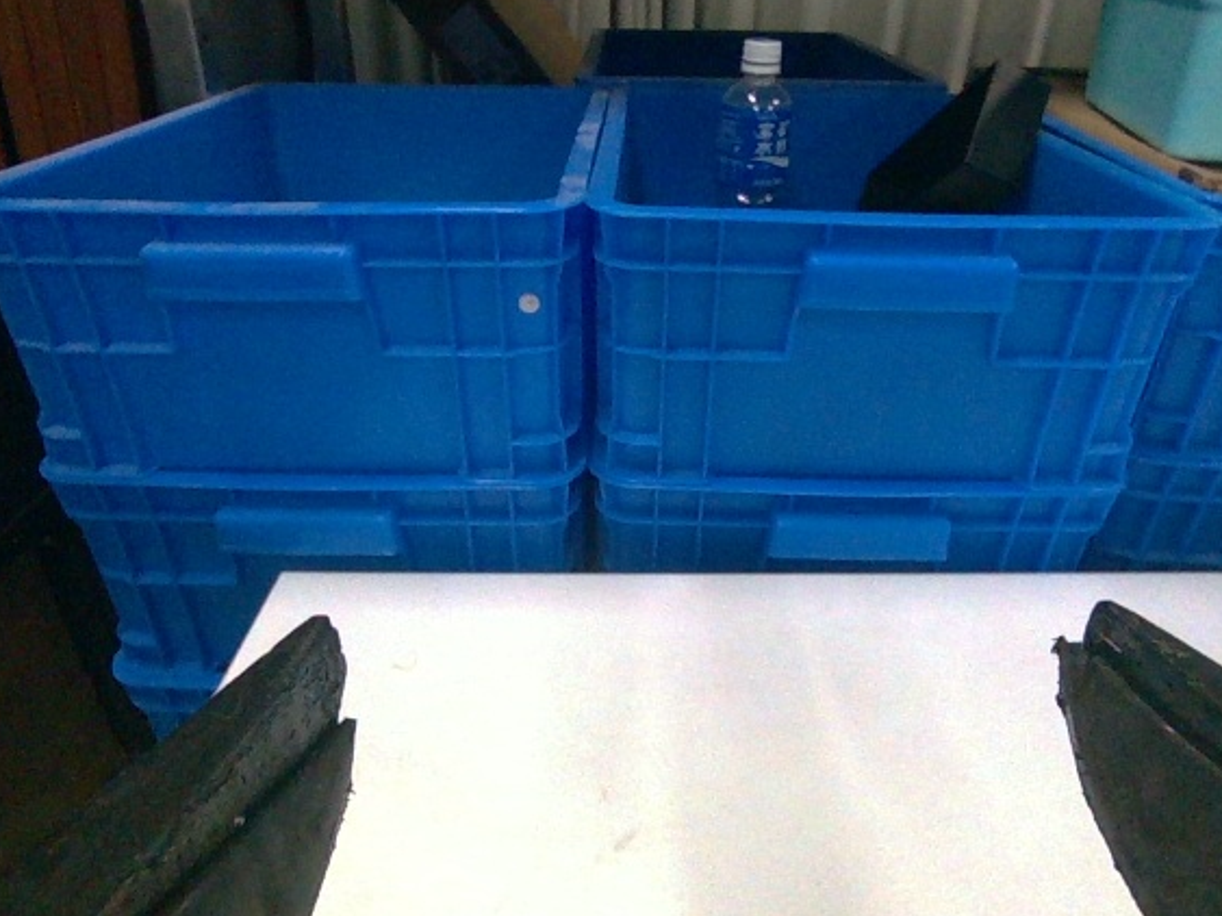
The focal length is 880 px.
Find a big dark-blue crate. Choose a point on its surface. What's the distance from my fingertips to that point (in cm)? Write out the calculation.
Where the fingertips would meet: pixel (712, 650), depth ≈ 10.0 cm
Big dark-blue crate: pixel (663, 524), depth ≈ 51.5 cm
Forward = object depth − fingertip depth = 51.5 − 10.0 = 41.5 cm
Right of the fingertips ≈ 0.7 cm
Down from the fingertips ≈ 1.9 cm
Total distance = √(forward² + right² + down²) = √(41.5² + 0.7² + 1.9²) = 41.5 cm
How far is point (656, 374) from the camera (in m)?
0.468
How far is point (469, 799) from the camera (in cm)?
37.6
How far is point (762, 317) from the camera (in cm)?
44.7
